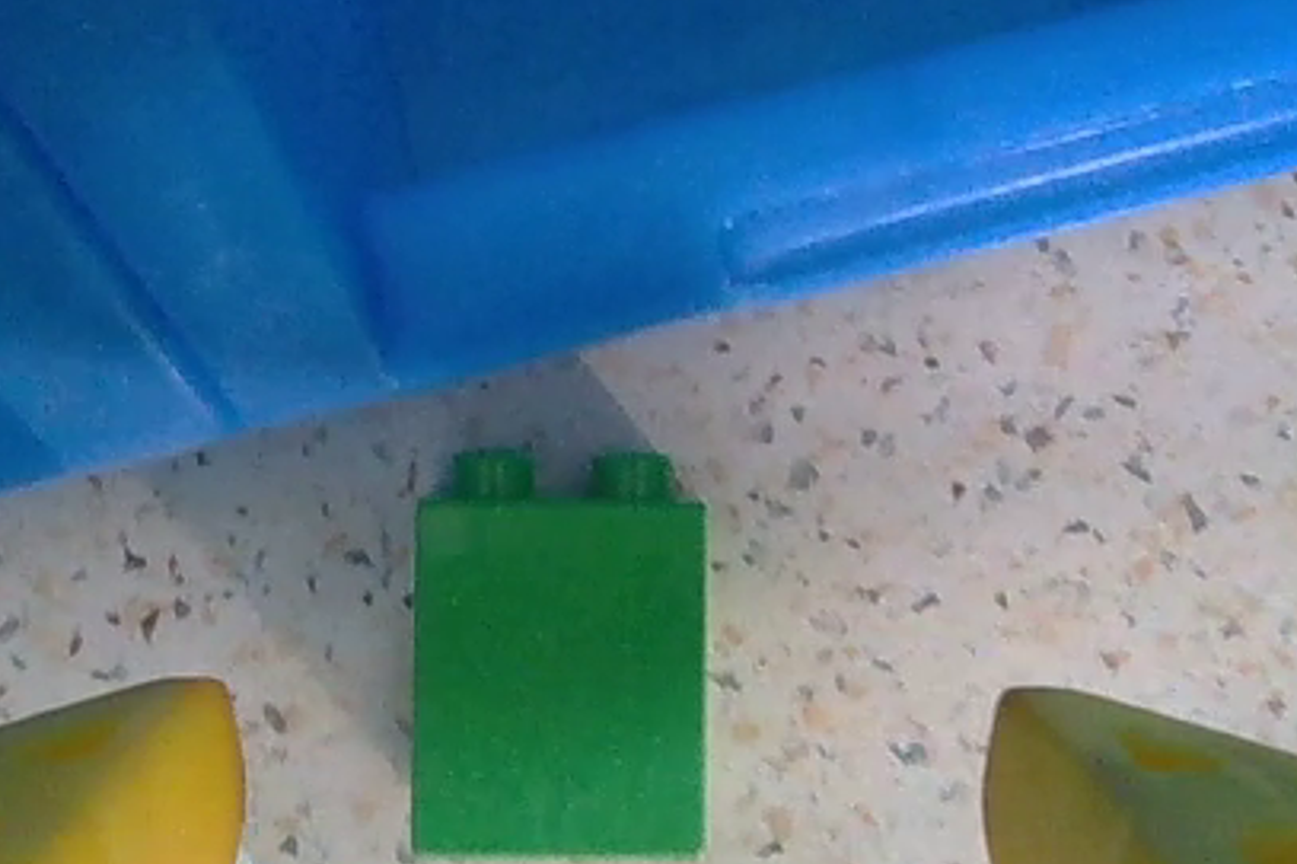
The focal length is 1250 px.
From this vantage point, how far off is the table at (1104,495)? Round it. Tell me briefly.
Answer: The estimated depth of the table at (1104,495) from the camera is 15 cm.
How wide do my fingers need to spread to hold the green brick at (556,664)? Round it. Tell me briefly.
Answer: Width-wise, the green brick at (556,664) comes in at 3 cm.
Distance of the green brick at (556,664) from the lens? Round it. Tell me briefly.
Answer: The green brick at (556,664) lies at roughly 13 cm from the camera.
